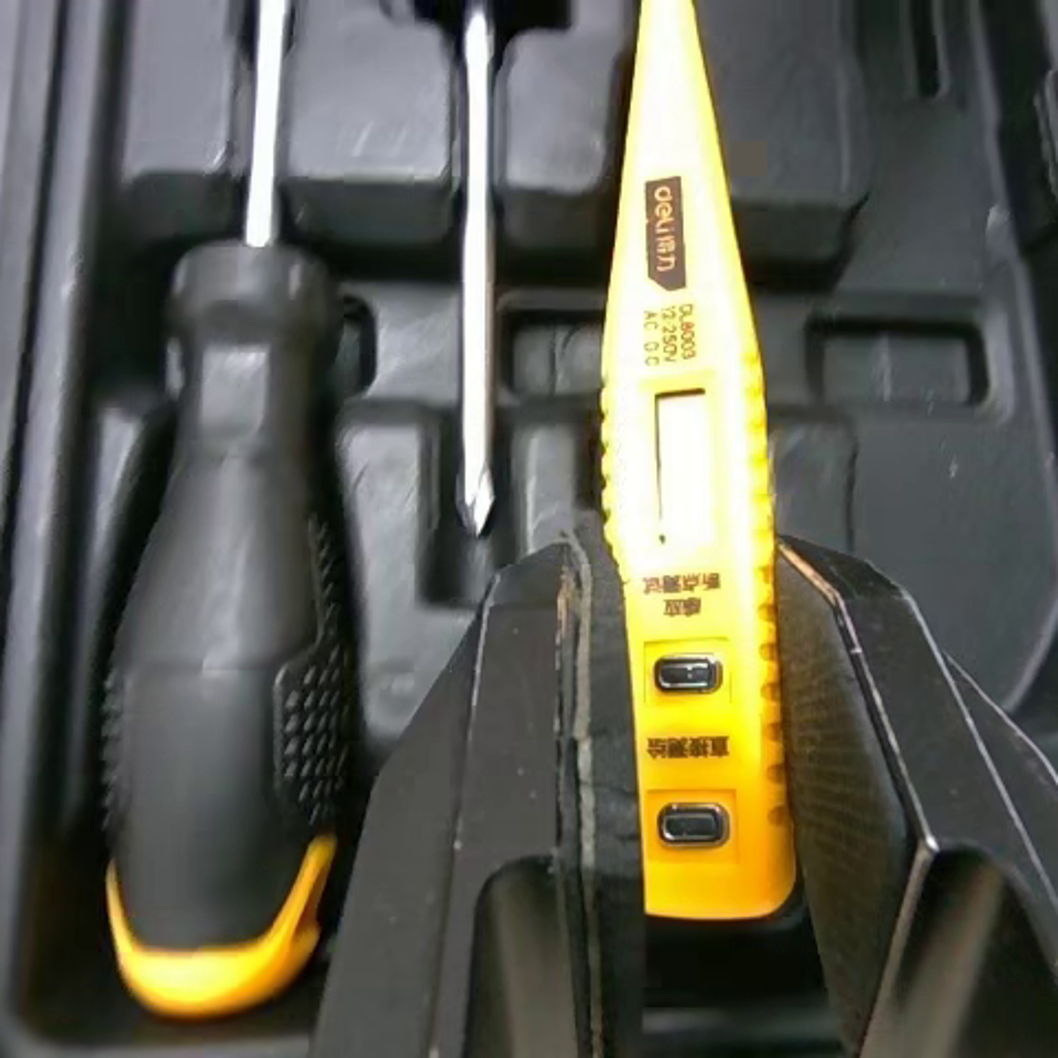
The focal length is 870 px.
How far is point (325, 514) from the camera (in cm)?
10.7
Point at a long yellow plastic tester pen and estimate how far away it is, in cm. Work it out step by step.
Position in the image: (682, 373)
Edge pixels: (604, 465), (765, 454)
Span in pixels = sqrt((765 - 604)**2 + (465 - 454)**2) = 161 px
Physical span ~ 1.8 cm
Depth = focal length * physical span / span in pixels = 870 * 1.8 / 161 = 9.7 cm
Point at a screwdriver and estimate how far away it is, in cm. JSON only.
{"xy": [225, 715], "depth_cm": 9.6}
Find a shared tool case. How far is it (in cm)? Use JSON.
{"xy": [995, 419], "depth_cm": 12.6}
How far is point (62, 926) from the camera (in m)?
0.095
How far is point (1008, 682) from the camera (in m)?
0.117
